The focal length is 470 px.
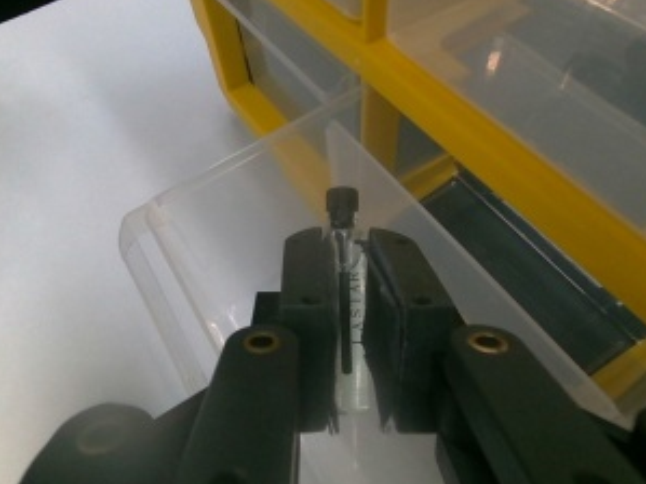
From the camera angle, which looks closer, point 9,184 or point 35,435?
point 35,435

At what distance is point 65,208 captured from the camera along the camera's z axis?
27.1 cm

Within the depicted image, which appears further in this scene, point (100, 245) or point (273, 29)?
point (100, 245)

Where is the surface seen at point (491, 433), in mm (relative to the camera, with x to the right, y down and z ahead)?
(19, 22, 54)

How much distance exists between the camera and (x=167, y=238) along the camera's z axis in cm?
13.6

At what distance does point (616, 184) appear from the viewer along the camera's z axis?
10.5cm

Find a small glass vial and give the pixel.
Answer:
(340,294)

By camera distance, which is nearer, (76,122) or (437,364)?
(437,364)

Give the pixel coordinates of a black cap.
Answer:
(340, 204)

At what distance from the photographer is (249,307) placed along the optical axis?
0.758 ft

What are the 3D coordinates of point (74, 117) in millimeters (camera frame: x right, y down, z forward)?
(-170, -85, 312)

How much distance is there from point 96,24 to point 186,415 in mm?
402

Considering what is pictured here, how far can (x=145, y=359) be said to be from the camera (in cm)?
22.1

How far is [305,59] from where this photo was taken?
7.01 inches

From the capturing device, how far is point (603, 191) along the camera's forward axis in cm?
10.7

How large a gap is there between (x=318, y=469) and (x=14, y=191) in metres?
0.24

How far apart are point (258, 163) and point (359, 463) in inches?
5.06

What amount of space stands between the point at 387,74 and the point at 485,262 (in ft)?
0.39

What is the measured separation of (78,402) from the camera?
0.693 ft
